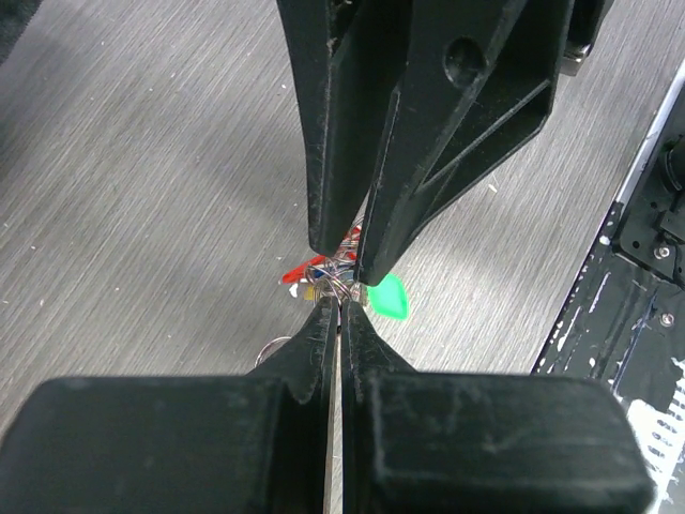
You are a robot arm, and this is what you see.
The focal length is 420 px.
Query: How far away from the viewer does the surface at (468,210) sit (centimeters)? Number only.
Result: 34.6
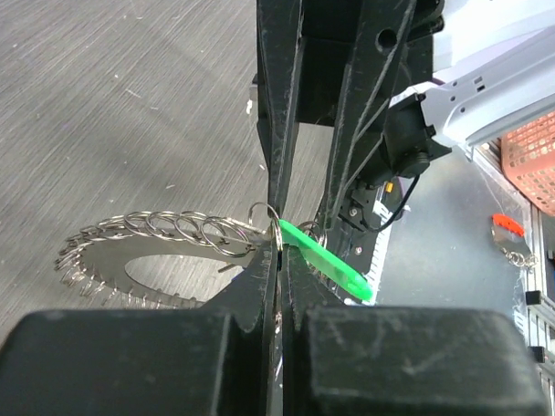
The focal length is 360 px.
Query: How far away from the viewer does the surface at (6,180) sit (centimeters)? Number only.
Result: 31.0
